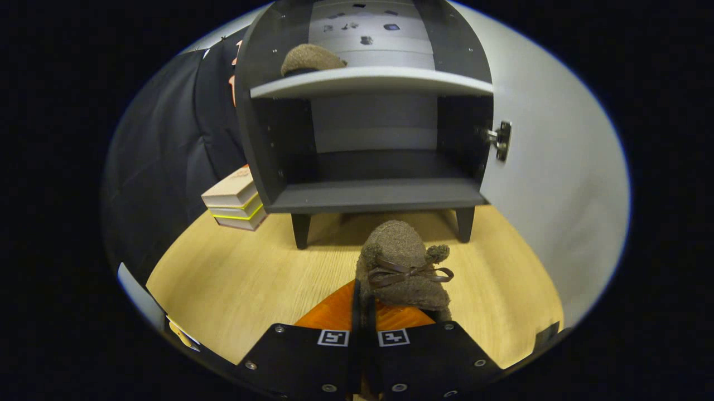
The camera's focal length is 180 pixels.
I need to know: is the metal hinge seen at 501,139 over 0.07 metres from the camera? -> yes
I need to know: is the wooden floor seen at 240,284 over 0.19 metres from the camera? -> yes
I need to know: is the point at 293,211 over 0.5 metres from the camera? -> no
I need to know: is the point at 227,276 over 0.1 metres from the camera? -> yes
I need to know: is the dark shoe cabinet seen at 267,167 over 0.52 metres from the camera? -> no
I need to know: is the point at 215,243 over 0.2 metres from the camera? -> yes
